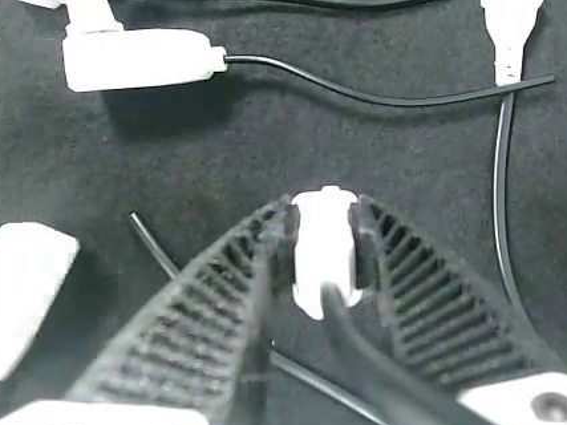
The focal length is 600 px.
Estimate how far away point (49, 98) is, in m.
0.250
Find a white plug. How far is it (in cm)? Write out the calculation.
Position in the image: (323, 266)
Edge pixels: (293, 254), (354, 252)
Apparent span = √((354 − 293)² + (254 − 252)²) = 61 px
Actual span ≈ 1.3 cm
Distance from the camera = focal length × actual span / apparent span = 600 × 1.3 / 61 = 12.8 cm
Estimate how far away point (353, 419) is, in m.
0.211
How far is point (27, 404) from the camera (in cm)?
21.8
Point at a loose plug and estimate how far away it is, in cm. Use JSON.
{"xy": [510, 15], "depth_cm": 24.2}
